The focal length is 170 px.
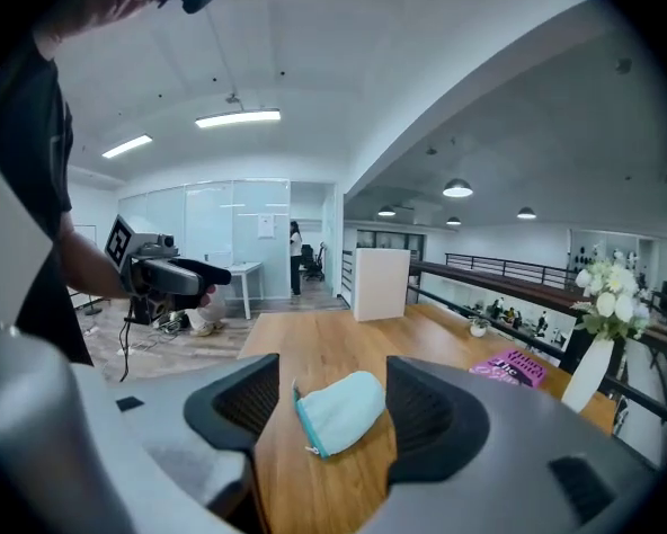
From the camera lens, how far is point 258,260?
306.1 centimetres

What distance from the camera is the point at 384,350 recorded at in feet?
1.689

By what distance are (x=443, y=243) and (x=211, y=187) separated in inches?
291.77

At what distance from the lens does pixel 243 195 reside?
2856mm

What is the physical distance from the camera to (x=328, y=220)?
3821 millimetres

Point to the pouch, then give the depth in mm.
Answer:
(340, 410), 271 mm

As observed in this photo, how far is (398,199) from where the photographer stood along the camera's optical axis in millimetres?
5256

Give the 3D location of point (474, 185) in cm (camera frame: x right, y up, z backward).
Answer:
(411.2, 240.2, -384.8)

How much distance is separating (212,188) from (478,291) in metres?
7.436

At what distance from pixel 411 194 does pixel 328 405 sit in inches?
244.41

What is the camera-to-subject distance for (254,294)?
10.211ft

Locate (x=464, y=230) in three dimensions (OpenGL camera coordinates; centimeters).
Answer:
(474.5, 134.5, -520.7)

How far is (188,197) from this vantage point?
262.2 cm

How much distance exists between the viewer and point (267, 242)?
3.061 m

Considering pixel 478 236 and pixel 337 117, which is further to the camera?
pixel 478 236

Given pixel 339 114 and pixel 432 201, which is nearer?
pixel 339 114

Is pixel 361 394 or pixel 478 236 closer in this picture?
pixel 361 394

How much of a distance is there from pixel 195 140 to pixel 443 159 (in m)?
5.261
